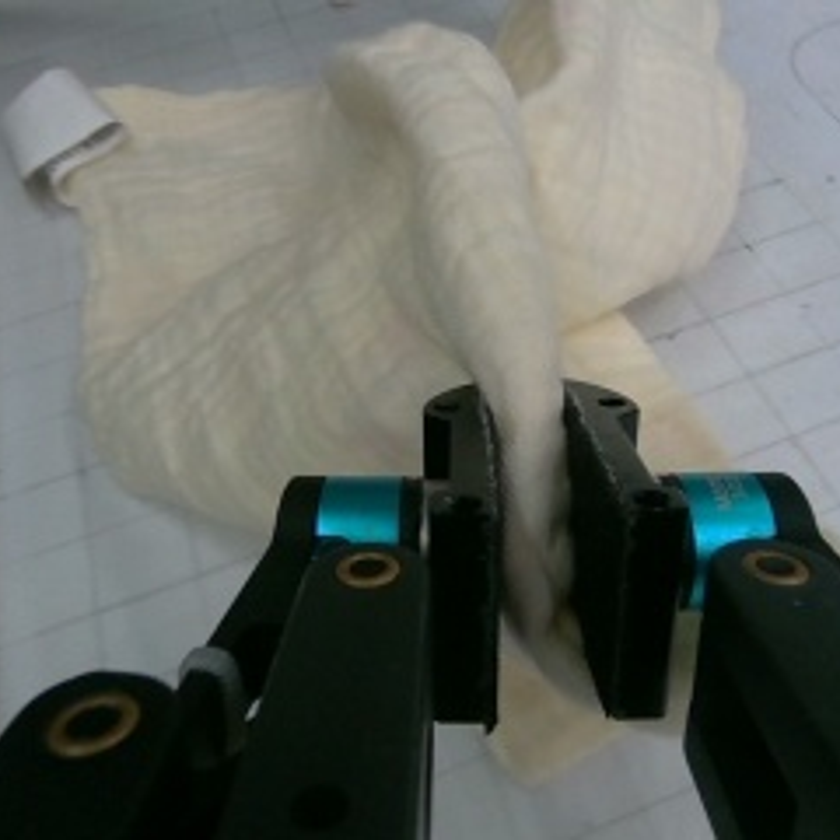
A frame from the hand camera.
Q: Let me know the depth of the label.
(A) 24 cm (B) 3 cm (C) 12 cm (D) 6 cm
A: (A)
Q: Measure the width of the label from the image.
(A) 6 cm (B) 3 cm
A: (B)
